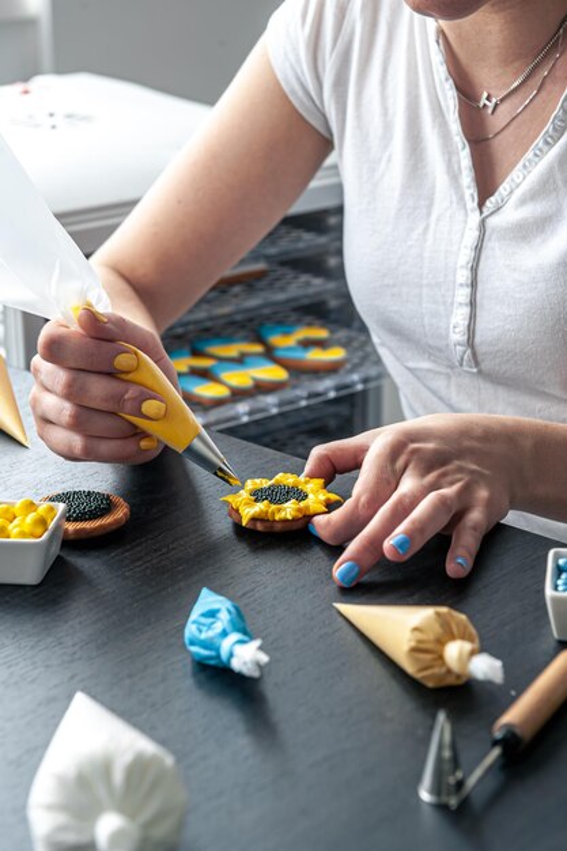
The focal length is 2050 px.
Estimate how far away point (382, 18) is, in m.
1.75
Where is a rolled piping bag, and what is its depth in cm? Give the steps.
Pixel: (426, 642)
Opposite edges: (335, 604), (503, 674)
Span in pixels = √((503 − 335)² + (674 − 604)²) = 182 px
Actual span ≈ 10.4 cm
Depth = focal length × actual span ÷ span in pixels = 2050 × 10.4 ÷ 182 = 117.1 cm
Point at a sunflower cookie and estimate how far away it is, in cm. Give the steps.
Pixel: (279, 502)
Opposite edges: (229, 509), (339, 496)
Span in pixels = √((339 − 229)² + (509 − 496)²) = 111 px
Actual span ≈ 7.3 cm
Depth = focal length × actual span ÷ span in pixels = 2050 × 7.3 ÷ 111 = 134.8 cm
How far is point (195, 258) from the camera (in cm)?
178.6
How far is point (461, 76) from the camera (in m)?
1.71
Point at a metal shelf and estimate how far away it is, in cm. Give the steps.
Pixel: (301, 382)
Opposite edges: (192, 404), (380, 360)
Span in pixels = √((380 − 192)² + (404 − 360)²) = 193 px
Actual span ≈ 21.1 cm
Depth = focal length × actual span ÷ span in pixels = 2050 × 21.1 ÷ 193 = 224.1 cm
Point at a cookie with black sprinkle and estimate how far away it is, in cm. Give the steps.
Pixel: (90, 513)
Opposite edges: (42, 500), (129, 515)
Span in pixels = √((129 − 42)² + (515 − 500)²) = 88 px
Actual span ≈ 5.8 cm
Depth = focal length × actual span ÷ span in pixels = 2050 × 5.8 ÷ 88 = 135.1 cm
